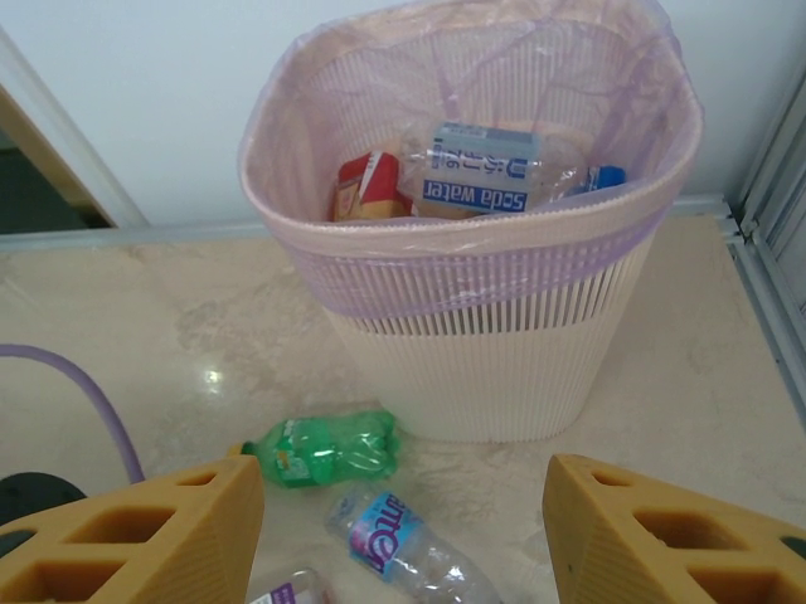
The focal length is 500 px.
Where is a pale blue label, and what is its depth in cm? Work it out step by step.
Position in the image: (384, 527)
Endpoints: (364, 562), (406, 505)
Apparent size = sqrt((406 - 364)^2 + (562 - 505)^2) = 71 px
True size: about 5.1 cm
Distance from the camera = focal length * true size / apparent size = 500 * 5.1 / 71 = 35.9 cm
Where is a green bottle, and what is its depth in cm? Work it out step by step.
Position in the image: (309, 452)
Endpoints: (316, 418), (323, 485)
Apparent size = sqrt((323 - 316)^2 + (485 - 418)^2) = 67 px
True size: about 5.9 cm
Distance from the camera = focal length * true size / apparent size = 500 * 5.9 / 67 = 44.0 cm
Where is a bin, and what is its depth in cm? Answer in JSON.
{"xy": [476, 324], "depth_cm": 29.3}
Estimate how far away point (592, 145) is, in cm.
39.8
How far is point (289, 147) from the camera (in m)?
0.34
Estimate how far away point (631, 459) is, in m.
0.43
